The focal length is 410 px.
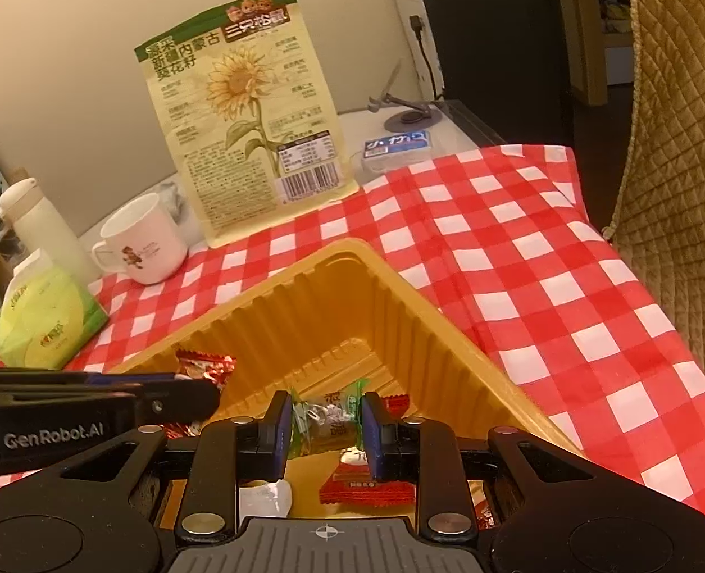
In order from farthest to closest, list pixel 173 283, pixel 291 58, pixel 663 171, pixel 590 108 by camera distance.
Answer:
pixel 590 108 > pixel 663 171 > pixel 173 283 > pixel 291 58

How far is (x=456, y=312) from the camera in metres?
0.31

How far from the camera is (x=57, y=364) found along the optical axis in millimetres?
386

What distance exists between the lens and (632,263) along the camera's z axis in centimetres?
69.6

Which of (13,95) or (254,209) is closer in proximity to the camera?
(254,209)

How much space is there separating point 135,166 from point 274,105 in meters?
0.89

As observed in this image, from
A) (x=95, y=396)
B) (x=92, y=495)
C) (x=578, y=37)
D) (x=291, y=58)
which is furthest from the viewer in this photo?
(x=578, y=37)

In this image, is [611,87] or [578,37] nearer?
[578,37]

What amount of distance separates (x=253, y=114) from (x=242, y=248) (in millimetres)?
151

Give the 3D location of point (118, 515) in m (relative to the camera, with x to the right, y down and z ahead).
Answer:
(-0.036, 0.036, 0.051)

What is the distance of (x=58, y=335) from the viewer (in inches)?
14.94

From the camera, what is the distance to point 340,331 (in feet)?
1.02

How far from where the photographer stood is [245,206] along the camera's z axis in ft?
1.52

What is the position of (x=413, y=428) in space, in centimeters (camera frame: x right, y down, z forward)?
(1.5, 3.4, 9.5)

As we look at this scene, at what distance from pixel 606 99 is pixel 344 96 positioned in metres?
2.11

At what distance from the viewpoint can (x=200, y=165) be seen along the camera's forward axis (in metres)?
0.44

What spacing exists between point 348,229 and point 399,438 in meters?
0.34

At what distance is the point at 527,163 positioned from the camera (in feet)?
1.42

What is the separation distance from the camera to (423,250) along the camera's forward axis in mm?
366

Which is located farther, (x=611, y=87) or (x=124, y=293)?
(x=611, y=87)

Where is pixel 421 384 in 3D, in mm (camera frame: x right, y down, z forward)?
(42, 59, 248)

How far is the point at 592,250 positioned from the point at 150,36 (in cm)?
111.1
